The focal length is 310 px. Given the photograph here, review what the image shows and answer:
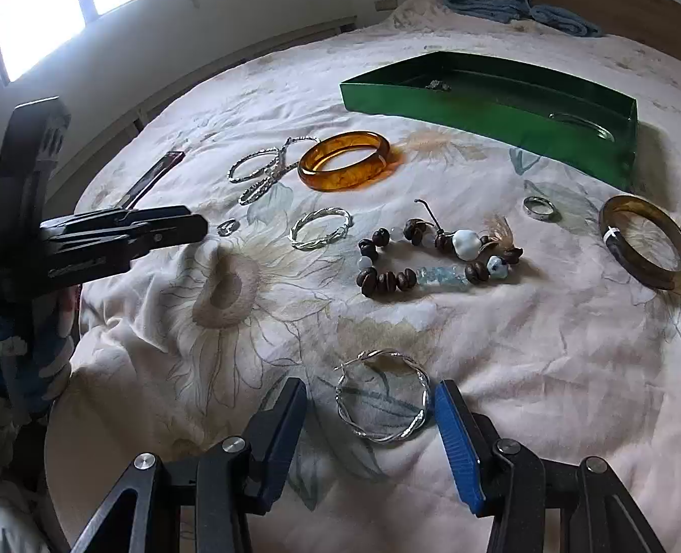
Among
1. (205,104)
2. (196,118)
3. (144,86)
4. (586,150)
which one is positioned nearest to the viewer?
(586,150)

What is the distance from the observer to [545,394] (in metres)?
0.10

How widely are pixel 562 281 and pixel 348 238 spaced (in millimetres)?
117

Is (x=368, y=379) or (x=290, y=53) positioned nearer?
(x=368, y=379)

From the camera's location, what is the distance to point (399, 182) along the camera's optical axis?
20.0cm

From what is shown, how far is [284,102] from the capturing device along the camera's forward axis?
1.381ft

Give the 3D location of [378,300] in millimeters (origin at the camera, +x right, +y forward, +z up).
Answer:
(17, 144, -11)

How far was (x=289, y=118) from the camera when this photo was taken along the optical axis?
35.5 centimetres

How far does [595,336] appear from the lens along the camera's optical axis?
3.97 inches

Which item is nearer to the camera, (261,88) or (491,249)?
(491,249)

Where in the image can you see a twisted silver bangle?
(381, 396)

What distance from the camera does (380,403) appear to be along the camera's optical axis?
0.379ft

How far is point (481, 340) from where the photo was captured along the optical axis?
0.387 feet

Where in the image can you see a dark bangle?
(647, 242)

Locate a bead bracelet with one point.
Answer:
[433,263]

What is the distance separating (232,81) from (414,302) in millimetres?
859

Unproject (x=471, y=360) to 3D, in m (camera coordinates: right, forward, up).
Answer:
(0.052, 0.114, -0.033)

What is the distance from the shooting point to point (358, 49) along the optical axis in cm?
69.3

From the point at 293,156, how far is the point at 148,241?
0.16m

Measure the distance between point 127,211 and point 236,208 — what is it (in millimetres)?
92
